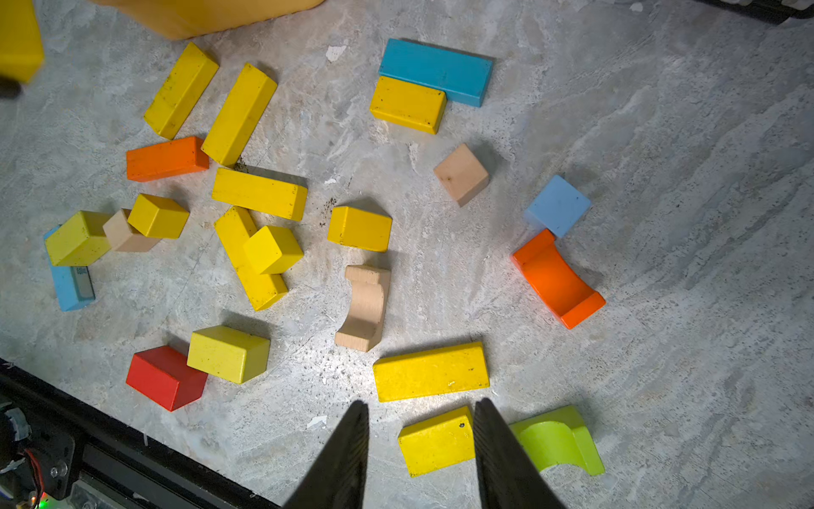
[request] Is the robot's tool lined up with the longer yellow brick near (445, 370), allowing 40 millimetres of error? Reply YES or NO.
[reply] NO
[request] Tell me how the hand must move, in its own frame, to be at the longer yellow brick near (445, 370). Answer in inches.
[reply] Move 1.0 inches right, 3.5 inches down and 3.9 inches forward.
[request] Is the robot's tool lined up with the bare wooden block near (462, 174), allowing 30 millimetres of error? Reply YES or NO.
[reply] NO
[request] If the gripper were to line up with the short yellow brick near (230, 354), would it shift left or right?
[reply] For the short yellow brick near (230, 354), it's left.
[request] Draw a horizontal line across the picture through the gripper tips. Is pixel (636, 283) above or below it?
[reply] Pixel (636, 283) appears above the gripper tips in the picture.
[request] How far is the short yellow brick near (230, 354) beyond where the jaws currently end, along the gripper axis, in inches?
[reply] About 4.6 inches, forward only.
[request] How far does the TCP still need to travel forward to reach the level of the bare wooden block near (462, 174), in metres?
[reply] Close to 0.150 metres.
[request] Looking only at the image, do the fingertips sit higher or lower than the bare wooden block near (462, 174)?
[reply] In the image, the fingertips appear lower than the bare wooden block near (462, 174).
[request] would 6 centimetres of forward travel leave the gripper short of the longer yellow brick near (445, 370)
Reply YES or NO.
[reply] YES
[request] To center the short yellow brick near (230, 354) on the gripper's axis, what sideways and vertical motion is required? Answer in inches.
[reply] The in-plane displacement from the gripper axis to the short yellow brick near (230, 354) amounts to 6.2 inches left and 3.7 inches down.
